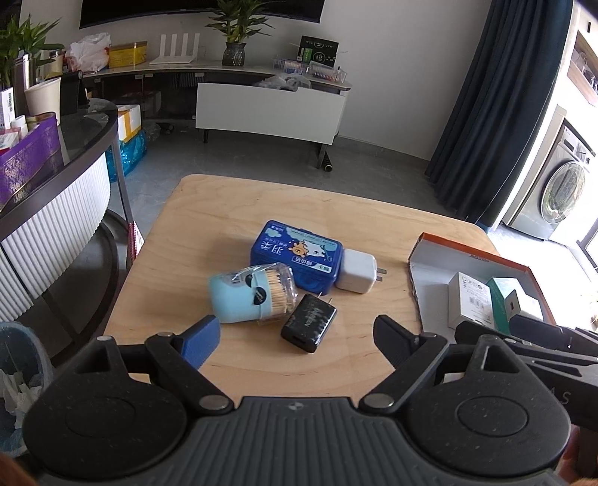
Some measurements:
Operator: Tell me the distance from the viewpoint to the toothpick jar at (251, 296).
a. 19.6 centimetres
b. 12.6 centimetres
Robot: a
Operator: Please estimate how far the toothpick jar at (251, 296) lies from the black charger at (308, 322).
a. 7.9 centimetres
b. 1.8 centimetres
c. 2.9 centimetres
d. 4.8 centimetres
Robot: d
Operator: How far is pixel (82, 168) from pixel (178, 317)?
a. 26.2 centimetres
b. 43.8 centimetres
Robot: a
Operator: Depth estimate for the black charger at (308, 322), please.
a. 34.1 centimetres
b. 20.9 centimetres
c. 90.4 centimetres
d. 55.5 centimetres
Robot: b
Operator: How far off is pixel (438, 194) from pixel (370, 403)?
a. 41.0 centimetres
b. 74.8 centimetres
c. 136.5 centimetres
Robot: c
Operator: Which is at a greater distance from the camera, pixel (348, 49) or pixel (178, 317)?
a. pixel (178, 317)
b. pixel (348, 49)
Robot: b
